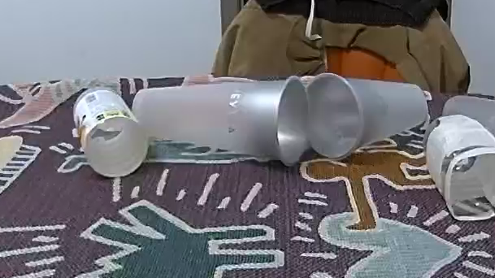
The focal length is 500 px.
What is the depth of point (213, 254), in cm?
35.9
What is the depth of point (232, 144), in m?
0.49
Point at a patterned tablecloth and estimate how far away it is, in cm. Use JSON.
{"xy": [182, 271], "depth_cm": 34.6}
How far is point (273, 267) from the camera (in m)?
0.34
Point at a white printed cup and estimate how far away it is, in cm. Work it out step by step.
Position in the image: (110, 132)
Edges: (81, 149), (133, 115)
Apparent size = sqrt((133 - 81)**2 + (149 - 115)**2) = 62 px
Real size ~ 5.9 cm
Distance = focal length * real size / apparent size = 500 * 5.9 / 62 = 47.6 cm
